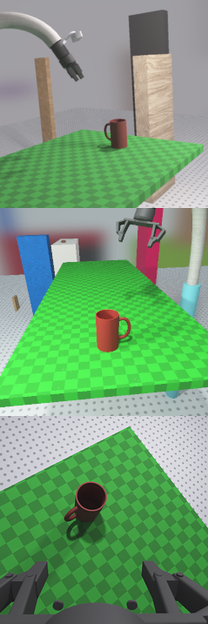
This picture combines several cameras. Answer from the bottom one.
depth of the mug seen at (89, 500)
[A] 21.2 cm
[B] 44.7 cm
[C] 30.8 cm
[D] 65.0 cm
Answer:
B
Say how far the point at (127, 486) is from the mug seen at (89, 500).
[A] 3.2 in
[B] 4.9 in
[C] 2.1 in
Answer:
B
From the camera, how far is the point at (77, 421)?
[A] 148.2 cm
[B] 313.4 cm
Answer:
A
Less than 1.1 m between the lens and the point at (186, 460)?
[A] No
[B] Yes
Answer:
A
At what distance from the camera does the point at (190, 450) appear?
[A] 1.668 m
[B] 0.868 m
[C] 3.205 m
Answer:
A
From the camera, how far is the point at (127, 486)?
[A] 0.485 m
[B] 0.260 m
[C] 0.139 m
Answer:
A
